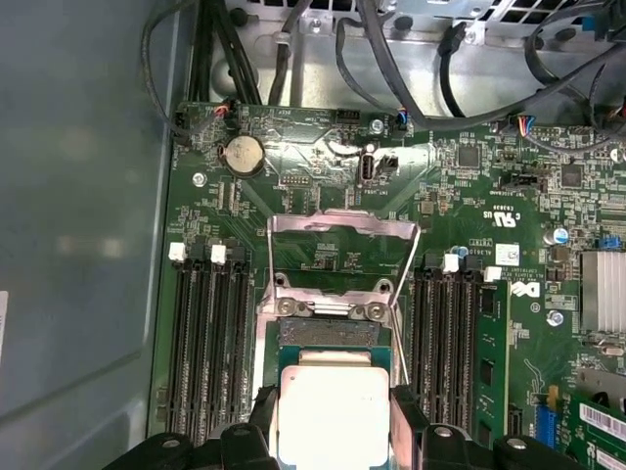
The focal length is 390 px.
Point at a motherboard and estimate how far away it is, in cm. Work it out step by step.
Location: (460, 257)
Edges: (163, 269), (618, 297)
Size in pixels = sqrt((618 - 163)^2 + (297 - 269)^2) = 456 px
Actual size ≈ 23.5 cm
Depth = focal length * actual size / size in pixels = 390 * 23.5 / 456 = 20.1 cm
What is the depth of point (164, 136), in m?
0.204
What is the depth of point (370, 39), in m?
0.155
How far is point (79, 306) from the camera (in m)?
0.137
